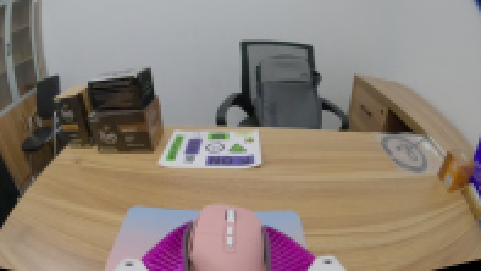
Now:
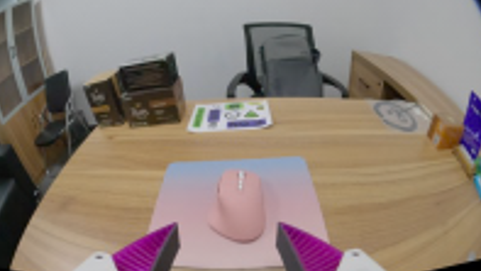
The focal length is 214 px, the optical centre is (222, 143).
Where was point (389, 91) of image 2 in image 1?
[393, 120]
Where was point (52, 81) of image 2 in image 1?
[43, 85]
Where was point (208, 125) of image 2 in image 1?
[184, 159]
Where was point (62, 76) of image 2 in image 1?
[52, 82]
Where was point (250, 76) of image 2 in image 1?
[244, 98]
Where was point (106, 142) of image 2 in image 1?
[71, 167]
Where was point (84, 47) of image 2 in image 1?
[77, 53]
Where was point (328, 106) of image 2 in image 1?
[329, 140]
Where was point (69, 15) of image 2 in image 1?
[65, 18]
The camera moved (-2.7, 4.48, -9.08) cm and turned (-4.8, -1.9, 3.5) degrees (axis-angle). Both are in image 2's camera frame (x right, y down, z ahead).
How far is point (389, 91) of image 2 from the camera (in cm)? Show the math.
Match in image 1: (393, 120)
Lens distortion: too large to triangulate
Estimated depth: about 82.2 cm
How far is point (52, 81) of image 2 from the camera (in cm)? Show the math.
Match in image 1: (43, 85)
Lens distortion: too large to triangulate
Estimated depth: about 152.0 cm
